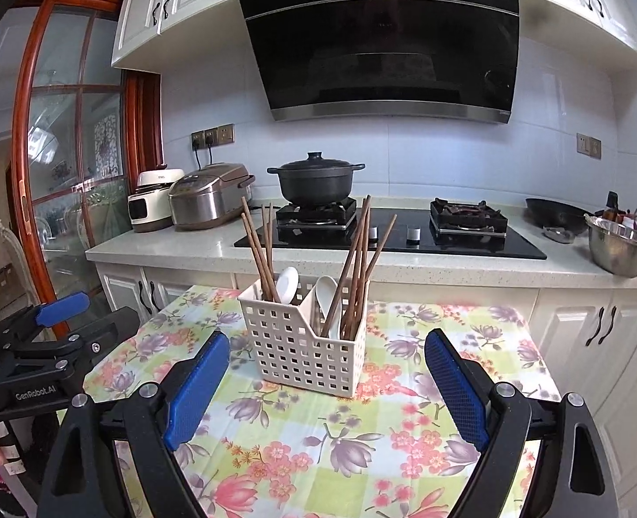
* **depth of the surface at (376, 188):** 1.06 metres.
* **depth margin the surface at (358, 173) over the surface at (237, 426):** 0.76 metres.
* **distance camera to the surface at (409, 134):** 0.94 metres.
